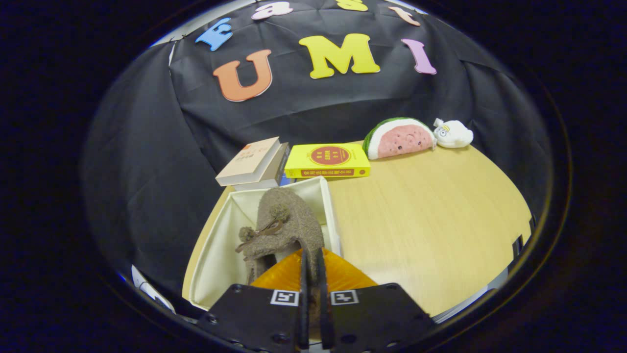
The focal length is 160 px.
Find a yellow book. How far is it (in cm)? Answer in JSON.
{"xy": [327, 160], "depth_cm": 50.3}
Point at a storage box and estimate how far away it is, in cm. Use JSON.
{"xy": [221, 266], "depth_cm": 17.3}
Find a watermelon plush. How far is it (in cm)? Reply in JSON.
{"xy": [399, 136], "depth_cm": 48.3}
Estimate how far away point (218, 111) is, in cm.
66.2
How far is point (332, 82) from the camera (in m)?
0.623
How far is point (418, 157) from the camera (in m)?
0.519
